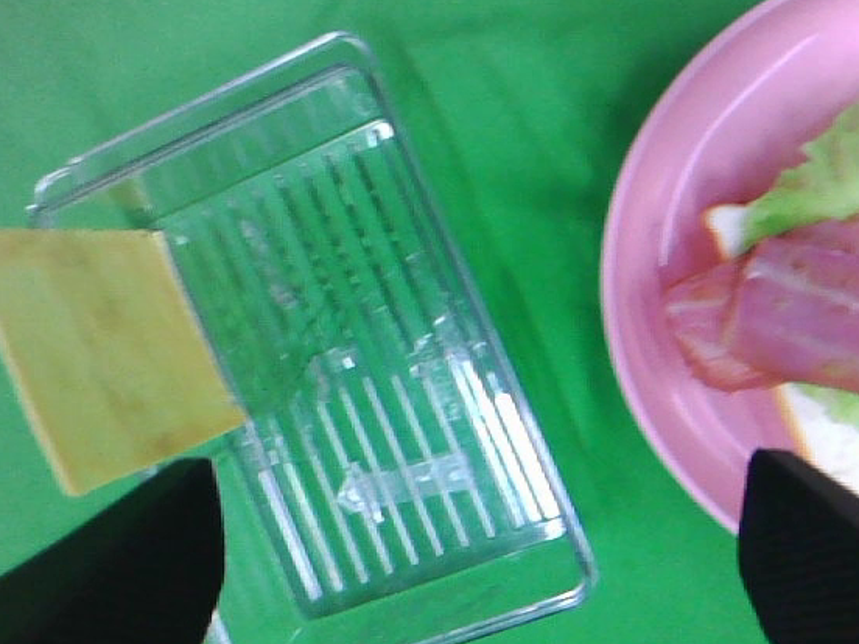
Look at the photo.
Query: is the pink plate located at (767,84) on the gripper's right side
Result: yes
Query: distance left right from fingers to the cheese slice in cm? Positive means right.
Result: -13.3
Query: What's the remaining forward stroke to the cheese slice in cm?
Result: 14.9
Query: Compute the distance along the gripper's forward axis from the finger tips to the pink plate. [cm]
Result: 16.7
